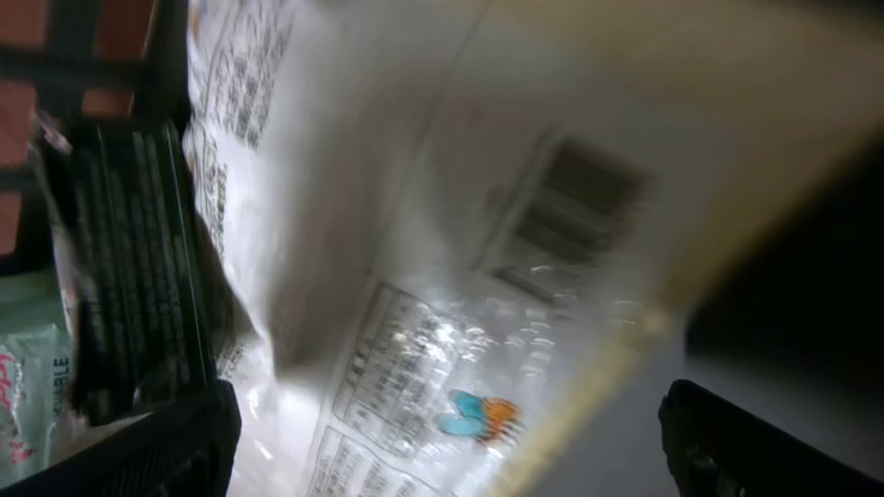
Query: From the camera's view, which side of the gripper is the soft green pouch not on, right or left?
Result: right
Query: Rotate the picture 270 degrees clockwise. Does the barcode end up below or above the soft green pouch?
Result: above
Query: To get the soft green pouch sharp after focusing on the barcode, would the focus have to move farther out?
Result: yes
Query: Suppose a leash fixed at the camera lets a toy go as far as the soft green pouch at most. Could the toy get to the barcode?
Result: yes
